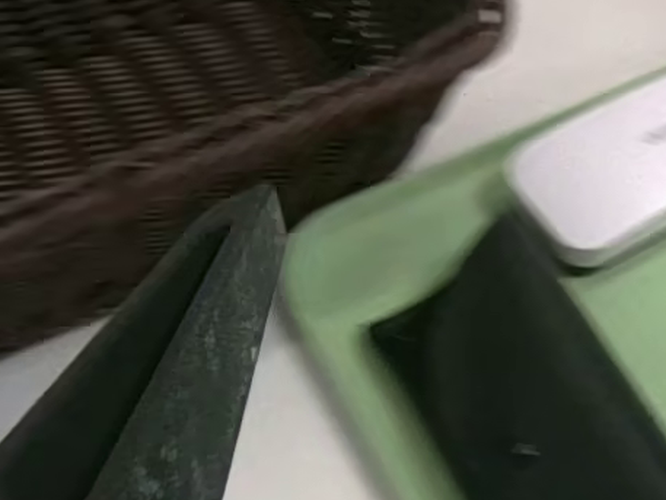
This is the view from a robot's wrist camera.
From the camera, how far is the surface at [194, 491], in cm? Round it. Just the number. 10
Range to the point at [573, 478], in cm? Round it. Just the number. 29
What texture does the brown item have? It has a ribbed, woven texture.
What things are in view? A dark brown basket, a green tray, a rounded white object and dark gripper fingers on a white surface.
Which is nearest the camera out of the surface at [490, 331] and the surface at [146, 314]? surface at [146, 314]
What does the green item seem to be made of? Probably plastic.
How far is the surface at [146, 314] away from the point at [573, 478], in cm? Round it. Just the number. 22
